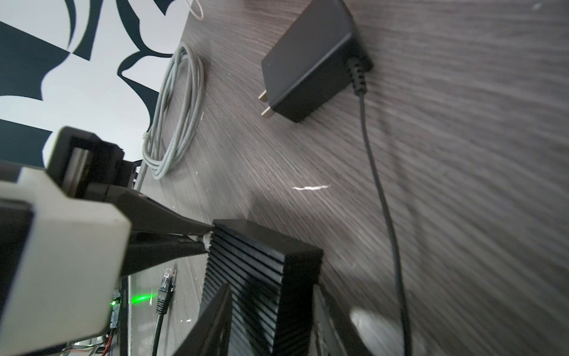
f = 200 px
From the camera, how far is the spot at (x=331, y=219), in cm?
approx. 9.9 cm
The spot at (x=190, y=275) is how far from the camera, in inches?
approx. 7.9 in
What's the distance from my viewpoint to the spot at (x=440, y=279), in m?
approx. 0.067 m
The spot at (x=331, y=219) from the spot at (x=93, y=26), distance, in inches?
approx. 21.5 in
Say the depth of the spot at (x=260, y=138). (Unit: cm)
approx. 15.2 cm
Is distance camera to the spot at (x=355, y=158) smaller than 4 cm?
no
